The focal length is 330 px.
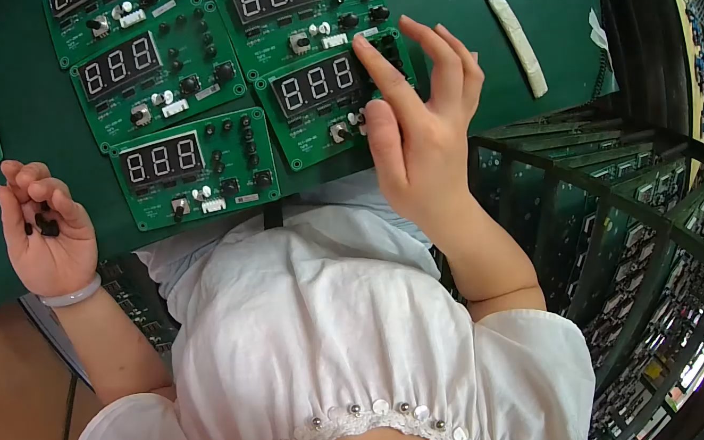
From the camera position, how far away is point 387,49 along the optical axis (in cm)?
22.8

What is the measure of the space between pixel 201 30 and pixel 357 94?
12.4cm

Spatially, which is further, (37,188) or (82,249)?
(82,249)

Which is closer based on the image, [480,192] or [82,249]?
[82,249]

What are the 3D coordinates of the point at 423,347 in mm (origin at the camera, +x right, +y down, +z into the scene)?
(58, 97, 235)

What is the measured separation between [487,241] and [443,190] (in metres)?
0.09

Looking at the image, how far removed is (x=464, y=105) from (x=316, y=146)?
0.11m

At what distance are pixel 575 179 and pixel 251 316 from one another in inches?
19.45

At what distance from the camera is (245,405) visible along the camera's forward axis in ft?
0.64

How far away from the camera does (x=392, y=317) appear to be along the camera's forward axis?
0.25 meters

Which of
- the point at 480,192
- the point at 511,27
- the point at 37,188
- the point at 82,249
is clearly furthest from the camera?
the point at 480,192

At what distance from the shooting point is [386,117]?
0.20 meters

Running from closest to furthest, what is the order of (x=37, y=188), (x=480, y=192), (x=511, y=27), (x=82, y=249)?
(x=37, y=188) < (x=82, y=249) < (x=511, y=27) < (x=480, y=192)

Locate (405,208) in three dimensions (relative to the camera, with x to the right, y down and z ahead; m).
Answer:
(0.039, -0.008, 0.239)

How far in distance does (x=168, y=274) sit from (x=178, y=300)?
0.06 meters

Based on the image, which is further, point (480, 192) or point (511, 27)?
point (480, 192)

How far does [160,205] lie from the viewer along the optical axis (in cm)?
22.2

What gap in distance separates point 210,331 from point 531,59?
395mm

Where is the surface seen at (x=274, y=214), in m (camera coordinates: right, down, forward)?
(-0.099, -0.007, 0.410)

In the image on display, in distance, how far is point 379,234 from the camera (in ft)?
1.45

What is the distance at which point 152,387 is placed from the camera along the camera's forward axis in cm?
29.4

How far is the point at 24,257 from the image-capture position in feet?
0.50

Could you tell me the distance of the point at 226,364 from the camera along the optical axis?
0.699 feet
